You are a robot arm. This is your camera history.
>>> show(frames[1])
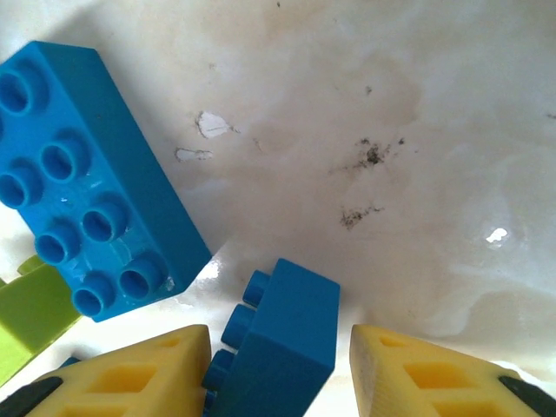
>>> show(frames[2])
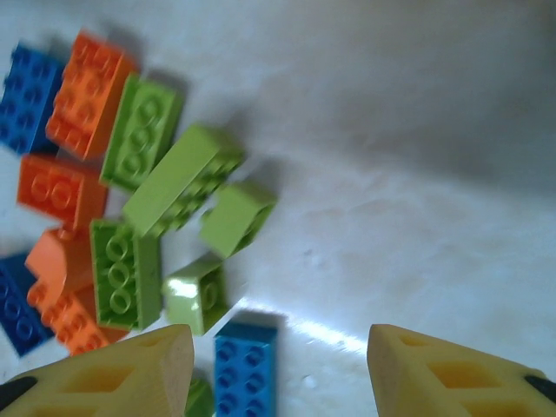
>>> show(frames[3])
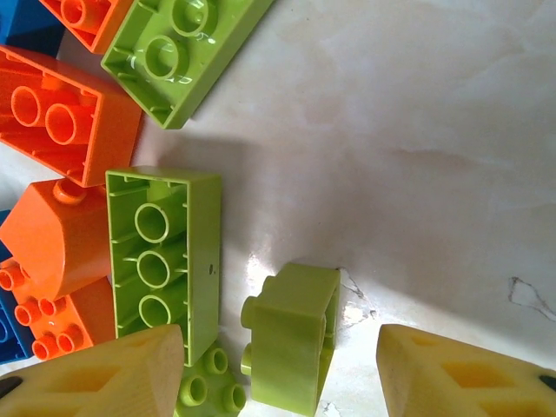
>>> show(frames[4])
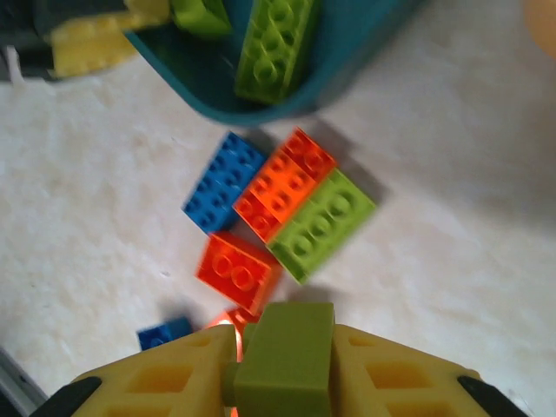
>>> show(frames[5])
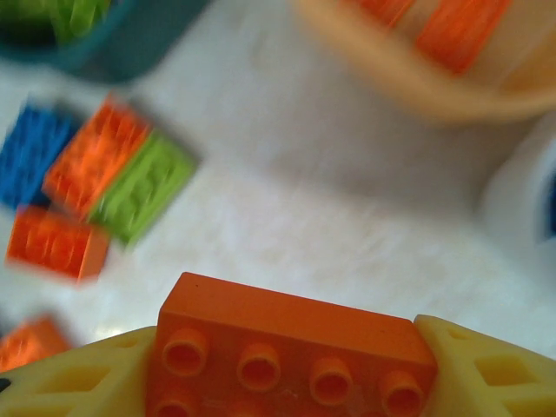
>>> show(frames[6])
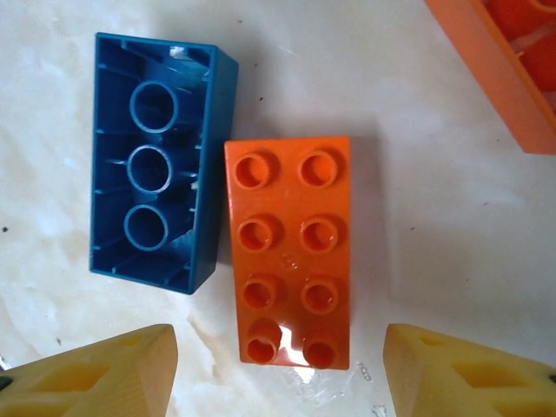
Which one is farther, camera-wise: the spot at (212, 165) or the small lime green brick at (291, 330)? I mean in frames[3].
The spot at (212, 165).
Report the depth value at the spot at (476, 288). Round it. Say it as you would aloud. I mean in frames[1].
Nine centimetres.
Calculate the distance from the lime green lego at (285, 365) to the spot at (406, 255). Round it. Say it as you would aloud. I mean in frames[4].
Thirteen centimetres.
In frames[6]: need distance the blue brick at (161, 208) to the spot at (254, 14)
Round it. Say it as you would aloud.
Six centimetres.
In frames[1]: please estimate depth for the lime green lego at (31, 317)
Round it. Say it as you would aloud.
Nine centimetres.
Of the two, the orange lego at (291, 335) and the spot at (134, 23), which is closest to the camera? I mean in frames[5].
The orange lego at (291, 335).
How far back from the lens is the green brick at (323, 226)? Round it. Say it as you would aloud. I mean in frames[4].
Twenty centimetres.
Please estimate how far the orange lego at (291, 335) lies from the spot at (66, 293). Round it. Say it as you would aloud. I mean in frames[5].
Twenty centimetres.
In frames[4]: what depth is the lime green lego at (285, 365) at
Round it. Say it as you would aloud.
Seven centimetres.
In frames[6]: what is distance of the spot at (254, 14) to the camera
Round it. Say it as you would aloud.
Ten centimetres.
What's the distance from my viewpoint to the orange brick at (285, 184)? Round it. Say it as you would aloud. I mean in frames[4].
Twenty centimetres.
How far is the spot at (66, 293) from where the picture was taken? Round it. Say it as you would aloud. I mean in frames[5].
Twenty-two centimetres.
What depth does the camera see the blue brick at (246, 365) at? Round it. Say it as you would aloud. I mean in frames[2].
Eighteen centimetres.
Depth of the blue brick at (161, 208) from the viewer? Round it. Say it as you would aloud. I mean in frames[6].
Nine centimetres.
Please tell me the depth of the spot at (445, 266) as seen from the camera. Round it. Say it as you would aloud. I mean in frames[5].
Twenty centimetres.
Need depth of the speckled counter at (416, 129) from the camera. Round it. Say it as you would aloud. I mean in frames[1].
Eight centimetres.
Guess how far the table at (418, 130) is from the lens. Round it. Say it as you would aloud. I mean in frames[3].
Ten centimetres.
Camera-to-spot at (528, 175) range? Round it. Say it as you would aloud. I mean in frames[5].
Nineteen centimetres.
